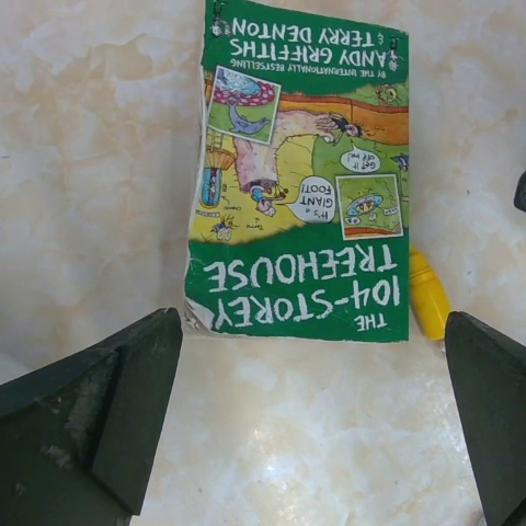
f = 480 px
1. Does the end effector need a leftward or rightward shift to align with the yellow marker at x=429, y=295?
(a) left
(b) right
b
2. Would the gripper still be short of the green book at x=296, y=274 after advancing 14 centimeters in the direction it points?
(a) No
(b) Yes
a
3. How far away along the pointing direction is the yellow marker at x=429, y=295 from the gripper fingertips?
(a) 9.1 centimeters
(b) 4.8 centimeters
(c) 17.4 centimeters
a
